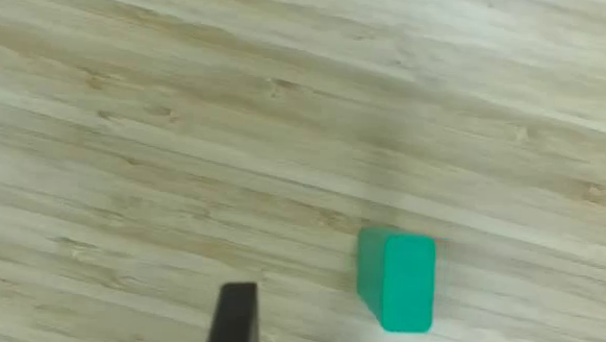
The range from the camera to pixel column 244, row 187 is thirteen inches.
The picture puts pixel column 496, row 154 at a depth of thirteen inches.
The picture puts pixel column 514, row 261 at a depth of thirteen inches.
